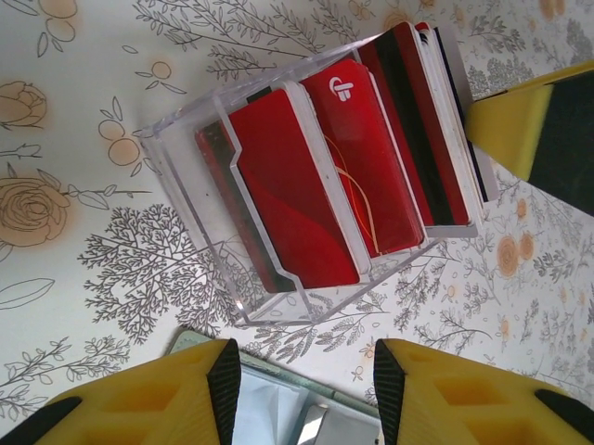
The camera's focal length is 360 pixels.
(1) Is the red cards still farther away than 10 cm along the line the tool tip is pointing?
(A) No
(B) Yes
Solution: A
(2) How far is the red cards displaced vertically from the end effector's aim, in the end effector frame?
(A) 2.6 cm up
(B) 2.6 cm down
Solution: A
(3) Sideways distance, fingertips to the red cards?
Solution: 0.4 cm right
